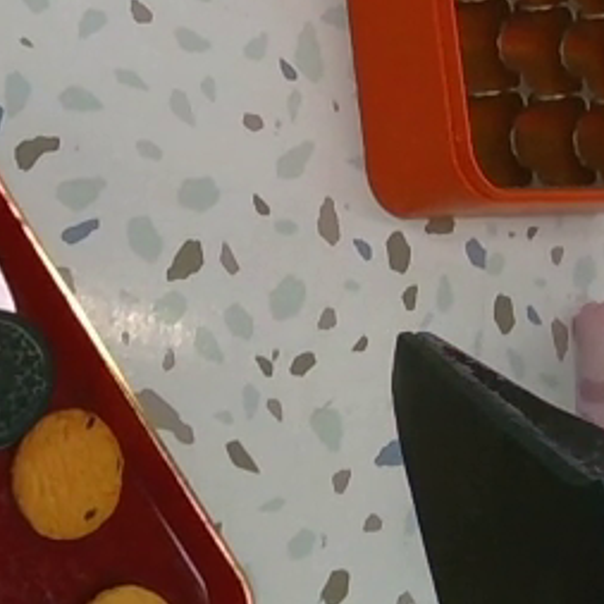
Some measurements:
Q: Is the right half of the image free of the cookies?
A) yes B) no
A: A
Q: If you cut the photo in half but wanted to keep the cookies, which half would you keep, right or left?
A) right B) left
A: B
